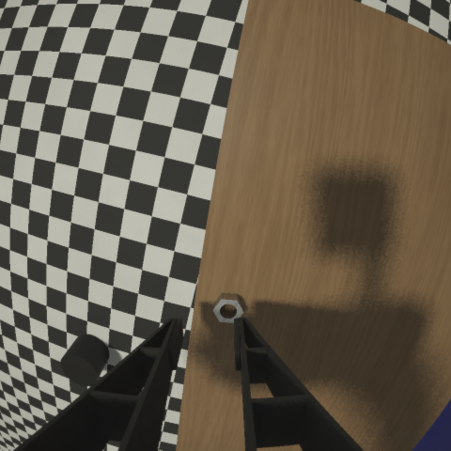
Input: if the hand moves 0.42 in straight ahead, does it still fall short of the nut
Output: Yes
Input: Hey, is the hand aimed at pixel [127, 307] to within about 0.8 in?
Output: No
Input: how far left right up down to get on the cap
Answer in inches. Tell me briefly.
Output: Move 2.6 in left and 1.1 in down.
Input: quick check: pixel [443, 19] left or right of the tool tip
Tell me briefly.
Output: My answer: right.
